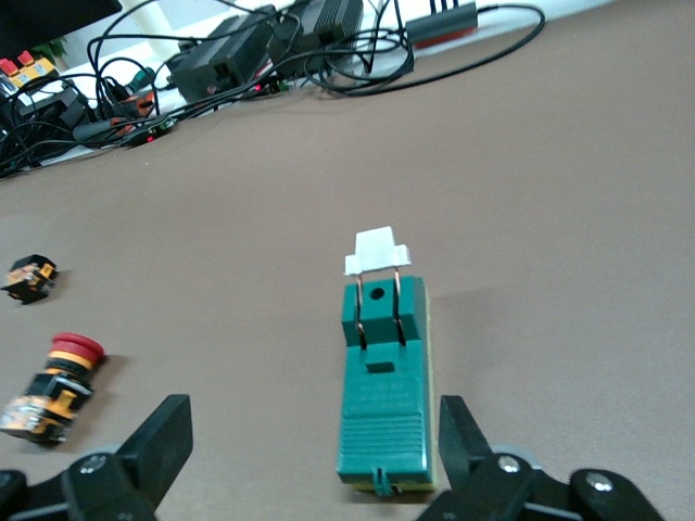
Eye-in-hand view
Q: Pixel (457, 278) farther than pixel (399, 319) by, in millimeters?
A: It's 59mm farther away.
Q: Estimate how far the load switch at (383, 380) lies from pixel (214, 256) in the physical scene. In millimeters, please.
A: Around 237mm.
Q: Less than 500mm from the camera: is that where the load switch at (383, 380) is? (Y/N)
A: Y
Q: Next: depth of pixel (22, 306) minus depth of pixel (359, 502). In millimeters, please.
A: by 231mm
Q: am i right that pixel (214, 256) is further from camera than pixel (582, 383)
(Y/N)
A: Y
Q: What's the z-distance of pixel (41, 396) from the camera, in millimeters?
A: It's about 297mm away.
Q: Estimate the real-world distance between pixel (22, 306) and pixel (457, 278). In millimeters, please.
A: It's about 451mm.
